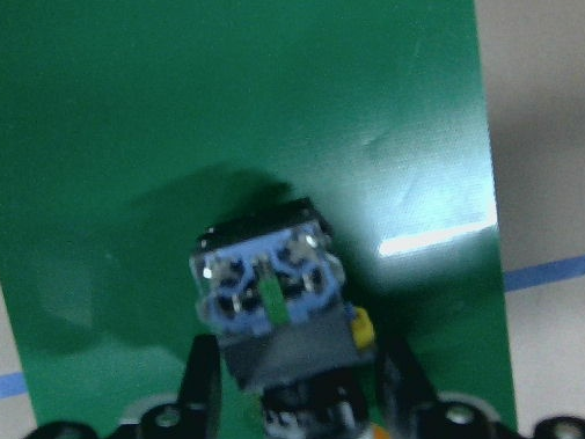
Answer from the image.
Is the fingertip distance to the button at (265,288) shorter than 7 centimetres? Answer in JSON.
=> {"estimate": true}
